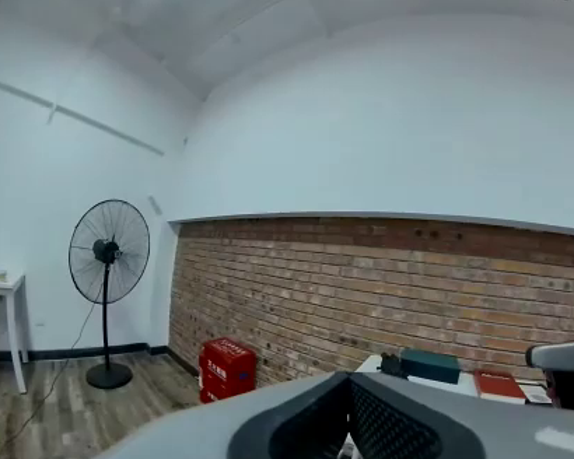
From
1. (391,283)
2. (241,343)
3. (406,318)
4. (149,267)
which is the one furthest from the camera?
(149,267)

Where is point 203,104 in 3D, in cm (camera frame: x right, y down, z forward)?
(-111.0, -161.1, 264.4)

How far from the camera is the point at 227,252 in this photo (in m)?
1.727

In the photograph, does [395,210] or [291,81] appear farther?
[291,81]

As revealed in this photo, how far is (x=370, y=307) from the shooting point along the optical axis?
36.37 inches

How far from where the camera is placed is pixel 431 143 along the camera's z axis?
816 millimetres

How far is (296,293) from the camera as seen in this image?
1219 mm

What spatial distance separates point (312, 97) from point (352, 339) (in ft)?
5.088

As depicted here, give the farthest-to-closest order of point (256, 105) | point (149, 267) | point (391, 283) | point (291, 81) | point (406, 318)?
point (149, 267)
point (256, 105)
point (291, 81)
point (391, 283)
point (406, 318)

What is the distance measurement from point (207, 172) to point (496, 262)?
218.5 cm

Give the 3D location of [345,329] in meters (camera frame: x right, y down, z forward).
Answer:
(0.284, 0.512, 0.970)

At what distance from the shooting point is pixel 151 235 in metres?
2.252

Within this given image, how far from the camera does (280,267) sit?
4.401 ft

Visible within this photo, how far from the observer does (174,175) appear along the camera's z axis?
96.59 inches

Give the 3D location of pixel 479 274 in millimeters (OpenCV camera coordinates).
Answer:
(817, 166, 652)

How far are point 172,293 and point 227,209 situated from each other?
132.9cm

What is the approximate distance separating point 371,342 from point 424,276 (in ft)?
1.372

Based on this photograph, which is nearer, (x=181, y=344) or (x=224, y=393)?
(x=224, y=393)

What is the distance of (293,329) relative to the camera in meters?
1.167

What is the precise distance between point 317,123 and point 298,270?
91.0 centimetres

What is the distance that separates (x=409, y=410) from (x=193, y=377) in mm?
2365

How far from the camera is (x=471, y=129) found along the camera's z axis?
2.340ft

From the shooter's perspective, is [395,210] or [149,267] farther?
[149,267]
